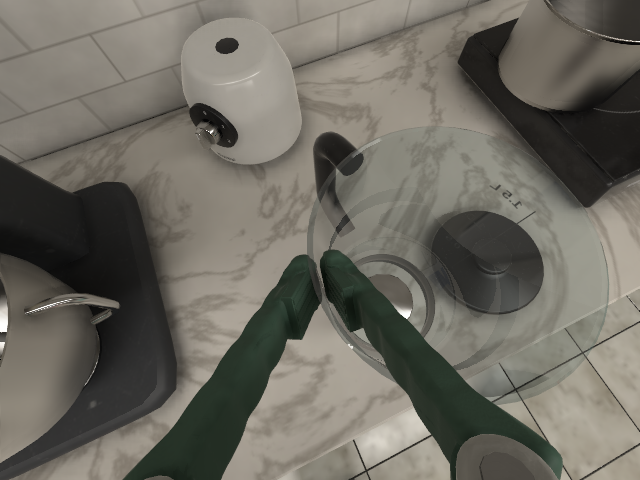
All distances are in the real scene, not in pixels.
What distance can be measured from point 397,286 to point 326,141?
7.18 inches

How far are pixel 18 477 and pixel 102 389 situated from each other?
14.6cm

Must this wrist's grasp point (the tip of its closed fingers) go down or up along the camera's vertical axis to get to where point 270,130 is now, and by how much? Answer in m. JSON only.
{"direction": "up", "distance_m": 0.182}

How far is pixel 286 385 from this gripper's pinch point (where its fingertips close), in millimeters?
255

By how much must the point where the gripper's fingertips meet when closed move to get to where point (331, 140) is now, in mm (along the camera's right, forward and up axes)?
(7, 11, 86)

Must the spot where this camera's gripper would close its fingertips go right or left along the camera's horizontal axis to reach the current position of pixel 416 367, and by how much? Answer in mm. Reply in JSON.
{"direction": "right", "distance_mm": 29}

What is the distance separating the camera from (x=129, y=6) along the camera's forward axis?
1.253 ft

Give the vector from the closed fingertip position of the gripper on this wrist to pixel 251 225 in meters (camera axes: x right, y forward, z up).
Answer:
(-0.107, 0.271, 0.044)

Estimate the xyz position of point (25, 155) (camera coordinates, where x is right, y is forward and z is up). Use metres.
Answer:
(-0.504, 0.493, 0.145)

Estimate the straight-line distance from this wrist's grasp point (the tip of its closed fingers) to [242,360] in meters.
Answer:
0.080

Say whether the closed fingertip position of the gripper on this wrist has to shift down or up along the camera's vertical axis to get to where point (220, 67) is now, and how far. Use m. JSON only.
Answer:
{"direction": "up", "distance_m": 0.237}

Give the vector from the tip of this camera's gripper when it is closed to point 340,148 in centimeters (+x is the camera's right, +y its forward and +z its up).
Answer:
(1.2, 0.7, 7.9)

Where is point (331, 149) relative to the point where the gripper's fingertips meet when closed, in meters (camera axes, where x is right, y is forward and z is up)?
(0.007, 0.010, 0.080)

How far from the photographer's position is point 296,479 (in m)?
1.066

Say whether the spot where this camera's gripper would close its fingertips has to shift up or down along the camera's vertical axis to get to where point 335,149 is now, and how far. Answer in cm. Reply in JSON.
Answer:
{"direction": "up", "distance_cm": 7.9}

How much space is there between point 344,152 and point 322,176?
0.170 ft

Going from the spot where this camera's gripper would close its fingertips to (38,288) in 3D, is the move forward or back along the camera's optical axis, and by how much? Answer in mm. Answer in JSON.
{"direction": "forward", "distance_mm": 77}

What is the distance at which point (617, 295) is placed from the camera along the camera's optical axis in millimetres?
393

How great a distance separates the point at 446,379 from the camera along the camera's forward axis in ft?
0.265

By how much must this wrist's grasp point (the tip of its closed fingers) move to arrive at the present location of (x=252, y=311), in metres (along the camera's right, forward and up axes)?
(-0.094, 0.225, -0.078)
